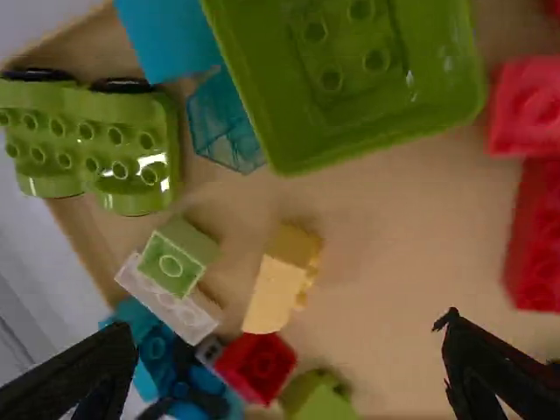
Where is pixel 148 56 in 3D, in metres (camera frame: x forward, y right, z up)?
(0.125, -0.051, 0.058)

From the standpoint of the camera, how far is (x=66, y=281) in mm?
247

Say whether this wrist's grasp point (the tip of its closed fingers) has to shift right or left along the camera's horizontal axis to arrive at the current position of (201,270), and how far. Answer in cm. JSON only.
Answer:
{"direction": "left", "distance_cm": 4.3}

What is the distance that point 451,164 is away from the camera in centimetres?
14.3

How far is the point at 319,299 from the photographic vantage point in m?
0.191

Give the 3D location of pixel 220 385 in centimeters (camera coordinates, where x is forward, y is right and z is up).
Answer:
(21.0, -4.1, -10.6)

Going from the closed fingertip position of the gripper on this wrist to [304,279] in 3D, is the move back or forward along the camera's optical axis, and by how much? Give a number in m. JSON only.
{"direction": "forward", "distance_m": 0.059}

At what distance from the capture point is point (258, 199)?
17.4 centimetres

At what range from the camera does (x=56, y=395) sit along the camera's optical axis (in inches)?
2.51

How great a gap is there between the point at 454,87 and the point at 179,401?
0.207 m

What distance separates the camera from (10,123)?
0.165 metres

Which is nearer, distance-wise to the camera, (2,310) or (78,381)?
(78,381)

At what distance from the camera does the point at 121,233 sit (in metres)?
0.210

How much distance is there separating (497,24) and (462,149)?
0.149 ft

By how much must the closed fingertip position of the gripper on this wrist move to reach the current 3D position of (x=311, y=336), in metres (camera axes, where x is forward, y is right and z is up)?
(0.109, 0.014, -0.039)

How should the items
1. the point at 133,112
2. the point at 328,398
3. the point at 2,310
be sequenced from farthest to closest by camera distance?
1. the point at 2,310
2. the point at 328,398
3. the point at 133,112

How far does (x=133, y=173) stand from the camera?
0.160 metres

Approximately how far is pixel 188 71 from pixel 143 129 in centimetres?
3.9

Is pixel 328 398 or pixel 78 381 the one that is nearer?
pixel 78 381

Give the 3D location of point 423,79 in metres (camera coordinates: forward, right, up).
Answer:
(0.112, 0.045, 0.044)

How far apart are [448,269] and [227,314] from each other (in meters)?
0.131

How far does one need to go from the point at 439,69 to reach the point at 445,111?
0.043 ft

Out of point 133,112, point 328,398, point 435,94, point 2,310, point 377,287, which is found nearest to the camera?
point 435,94

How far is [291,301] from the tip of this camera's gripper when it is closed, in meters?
0.064

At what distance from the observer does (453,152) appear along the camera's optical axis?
0.141 meters

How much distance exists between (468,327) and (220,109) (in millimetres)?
113

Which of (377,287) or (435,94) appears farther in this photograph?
(377,287)
